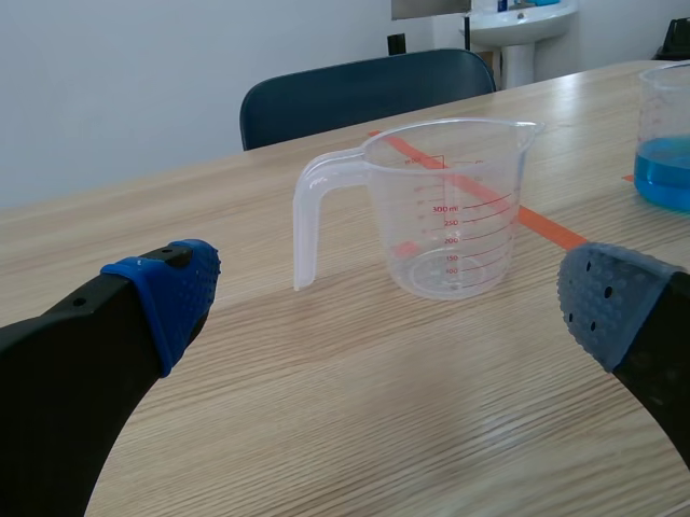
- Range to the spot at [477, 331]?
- Roughly 22.8 centimetres.
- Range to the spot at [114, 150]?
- Roughly 112.9 centimetres.
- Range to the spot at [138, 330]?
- Roughly 8.4 centimetres.
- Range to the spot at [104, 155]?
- Roughly 111.4 centimetres.
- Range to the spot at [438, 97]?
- Roughly 72.6 centimetres.
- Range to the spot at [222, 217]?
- Roughly 42.2 centimetres.
